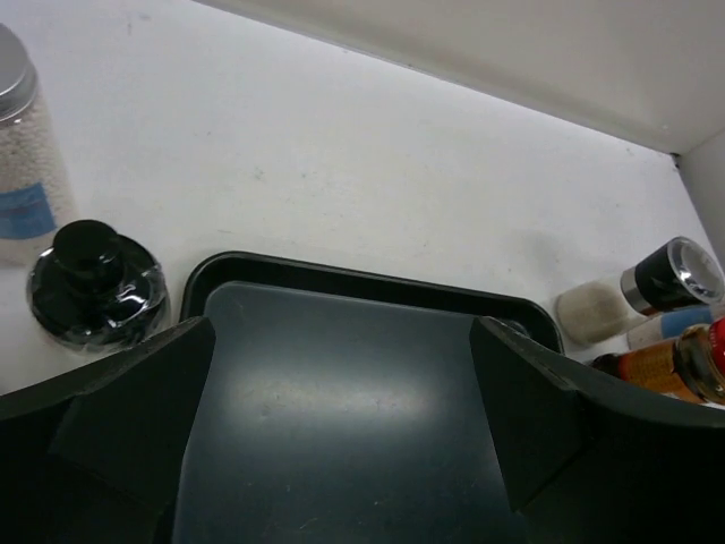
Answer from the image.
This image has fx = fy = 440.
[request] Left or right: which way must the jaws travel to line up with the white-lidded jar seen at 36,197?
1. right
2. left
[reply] 2
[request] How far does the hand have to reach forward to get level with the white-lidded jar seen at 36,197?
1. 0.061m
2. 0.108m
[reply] 2
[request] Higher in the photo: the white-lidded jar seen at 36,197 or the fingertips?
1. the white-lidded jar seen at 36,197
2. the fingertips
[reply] 1
